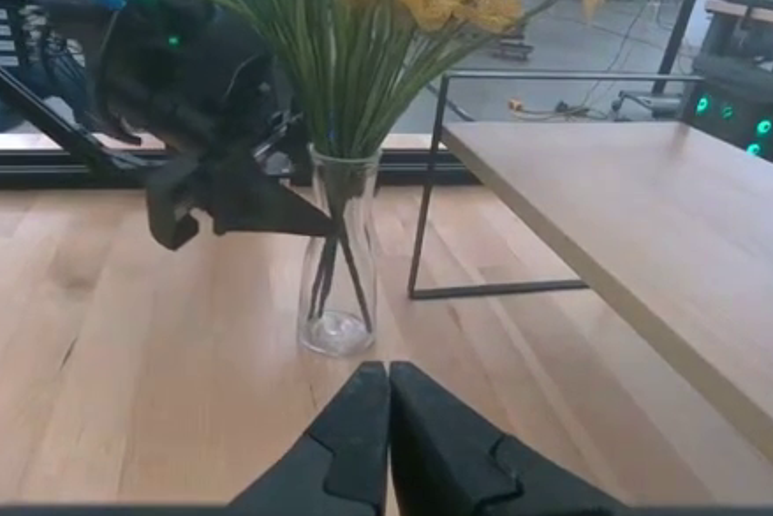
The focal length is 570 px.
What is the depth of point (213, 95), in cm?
33.2
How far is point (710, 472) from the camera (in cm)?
33.5
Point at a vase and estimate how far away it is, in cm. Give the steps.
Position in the image: (340, 263)
Opposite edges: (306, 249), (375, 254)
Apparent size = √((375 - 306)² + (254 - 249)²) = 69 px
Actual size ≈ 4.6 cm
Depth = focal length · actual size / apparent size = 570 · 4.6 / 69 = 38.0 cm
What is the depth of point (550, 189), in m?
0.300
